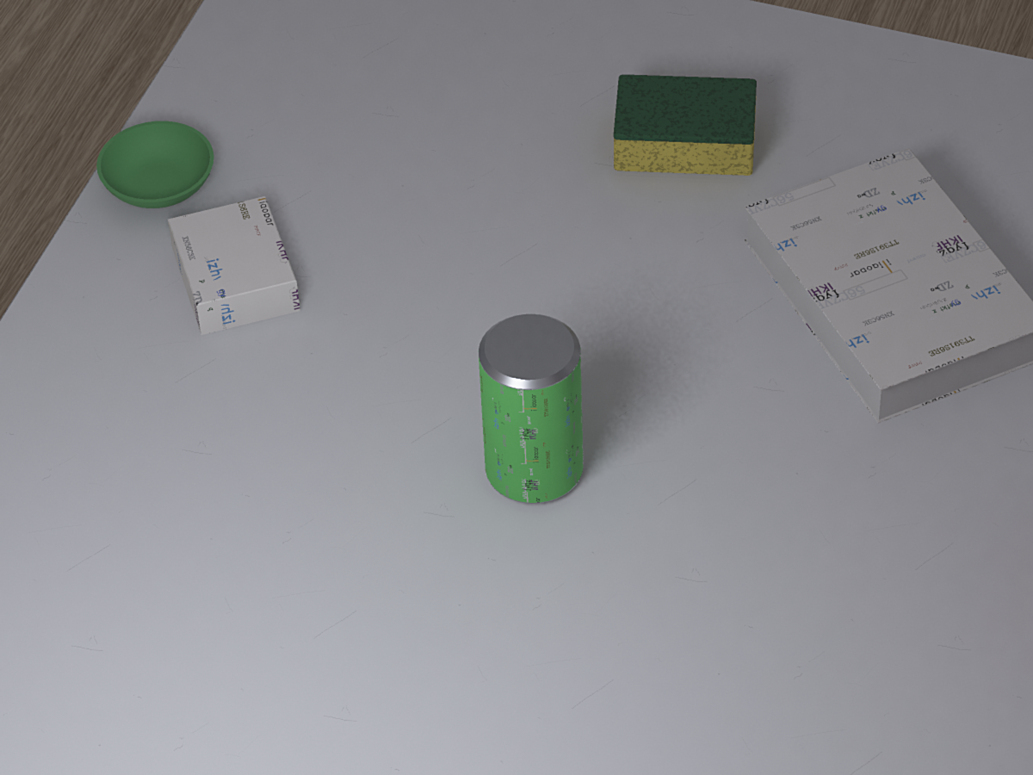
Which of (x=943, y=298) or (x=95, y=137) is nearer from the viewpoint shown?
(x=943, y=298)

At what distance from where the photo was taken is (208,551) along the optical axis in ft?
6.772

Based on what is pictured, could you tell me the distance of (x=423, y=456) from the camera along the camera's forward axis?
211.4 centimetres

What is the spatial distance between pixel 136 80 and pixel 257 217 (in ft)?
3.731

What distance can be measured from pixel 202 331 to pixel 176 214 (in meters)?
0.124

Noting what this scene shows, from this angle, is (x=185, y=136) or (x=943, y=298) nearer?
(x=943, y=298)

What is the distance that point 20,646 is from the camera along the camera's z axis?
2.016 m

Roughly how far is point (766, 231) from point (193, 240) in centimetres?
40.6

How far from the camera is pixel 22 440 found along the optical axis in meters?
2.135

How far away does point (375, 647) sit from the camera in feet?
6.582

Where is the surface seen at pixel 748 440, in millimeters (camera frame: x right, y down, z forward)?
(157, 36, 2114)

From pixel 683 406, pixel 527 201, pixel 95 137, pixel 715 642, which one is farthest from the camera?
pixel 95 137

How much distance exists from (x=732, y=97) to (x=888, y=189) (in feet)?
0.469

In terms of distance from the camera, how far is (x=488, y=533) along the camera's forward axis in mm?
2067

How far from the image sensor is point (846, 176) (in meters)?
2.233

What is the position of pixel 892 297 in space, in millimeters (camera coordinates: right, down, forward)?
(259, -62, 2152)

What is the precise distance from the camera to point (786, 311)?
2.194m
